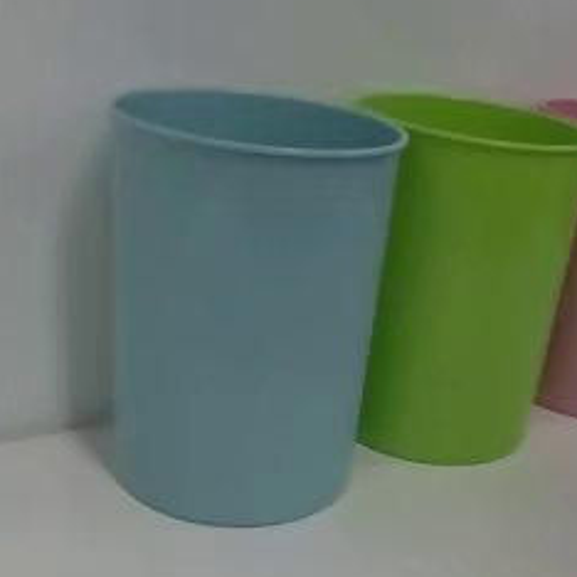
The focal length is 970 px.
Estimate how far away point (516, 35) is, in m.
0.698
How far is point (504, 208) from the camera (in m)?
0.563
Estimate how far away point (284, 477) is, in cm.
54.3
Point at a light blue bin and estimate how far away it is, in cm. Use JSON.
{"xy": [245, 265], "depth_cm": 47.5}
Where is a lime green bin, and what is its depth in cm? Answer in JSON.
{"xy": [484, 228], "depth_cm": 56.7}
